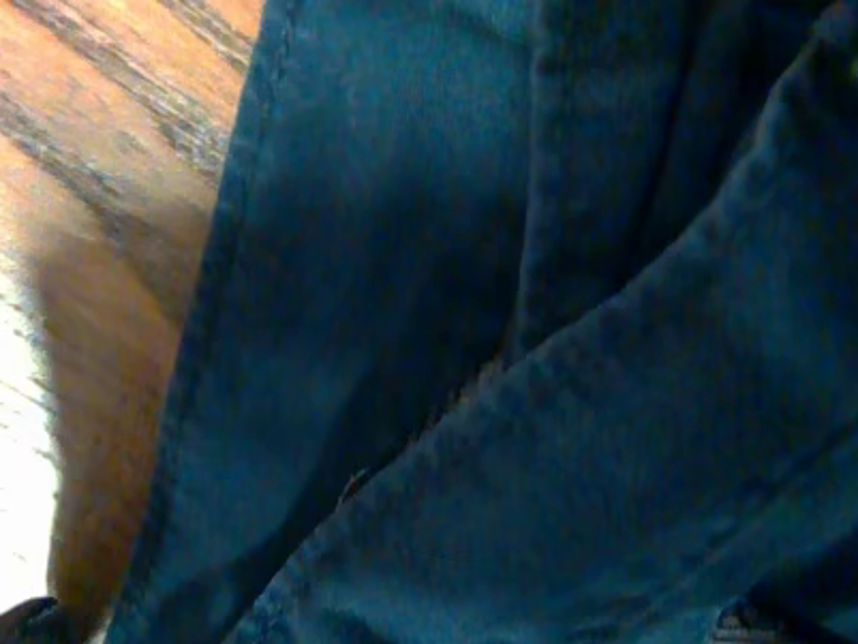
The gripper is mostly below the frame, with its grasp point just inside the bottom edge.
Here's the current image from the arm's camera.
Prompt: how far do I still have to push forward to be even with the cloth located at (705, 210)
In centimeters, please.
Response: approx. 0.7 cm

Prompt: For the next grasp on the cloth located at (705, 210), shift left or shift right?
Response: right

